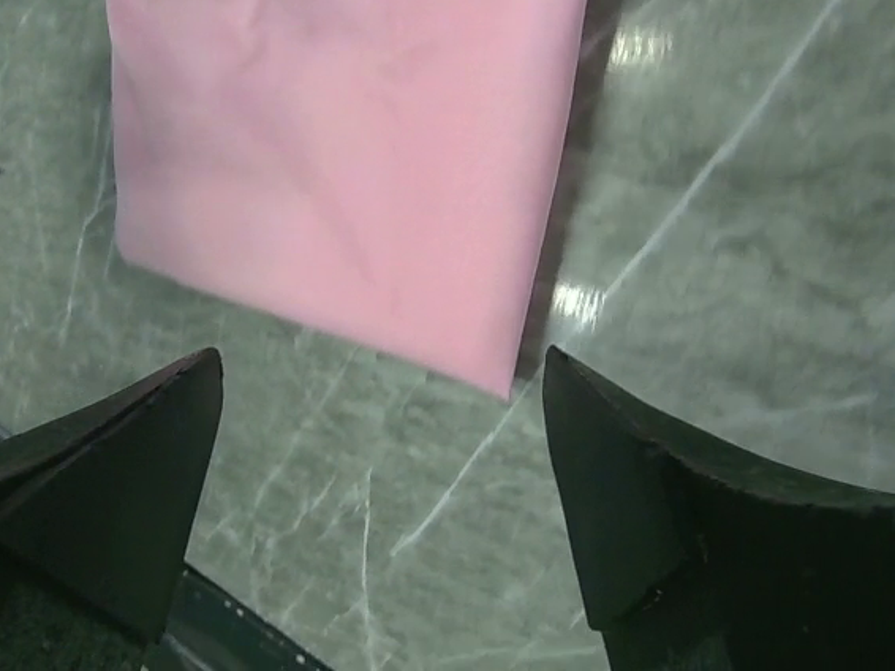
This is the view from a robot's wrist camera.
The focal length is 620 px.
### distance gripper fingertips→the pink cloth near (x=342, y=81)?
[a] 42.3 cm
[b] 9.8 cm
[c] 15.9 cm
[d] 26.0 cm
c

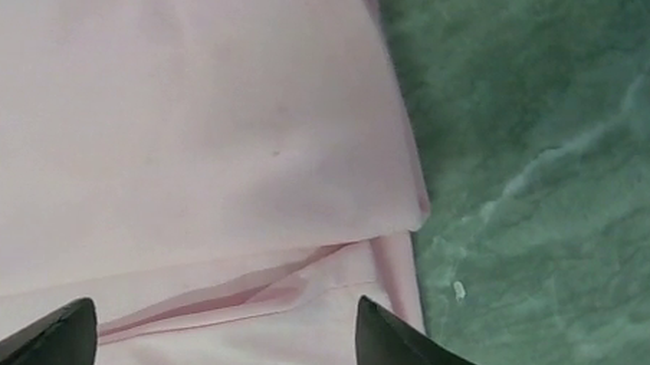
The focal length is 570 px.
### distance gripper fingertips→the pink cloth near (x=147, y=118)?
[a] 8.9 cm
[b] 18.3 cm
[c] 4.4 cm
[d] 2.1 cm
a

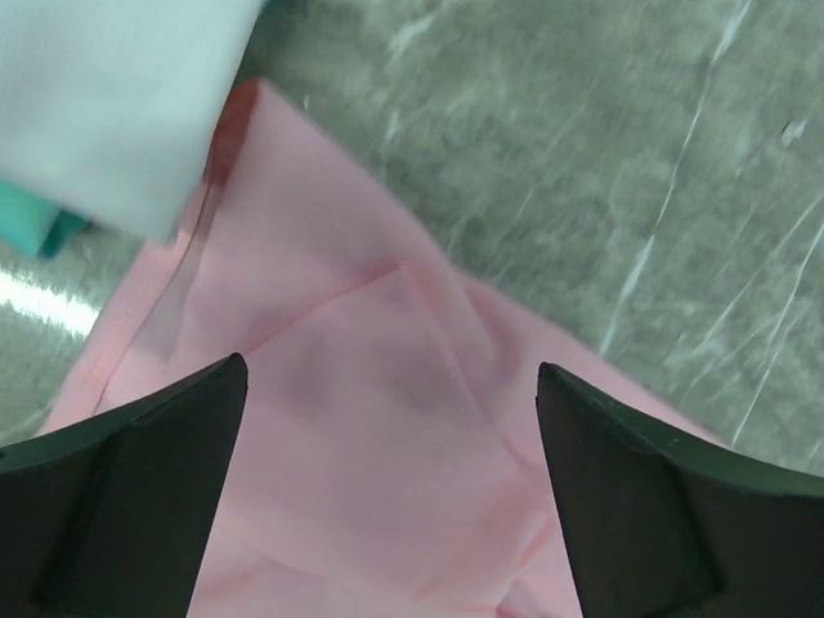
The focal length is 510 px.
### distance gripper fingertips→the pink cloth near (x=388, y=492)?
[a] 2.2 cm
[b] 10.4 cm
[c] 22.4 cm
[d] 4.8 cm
b

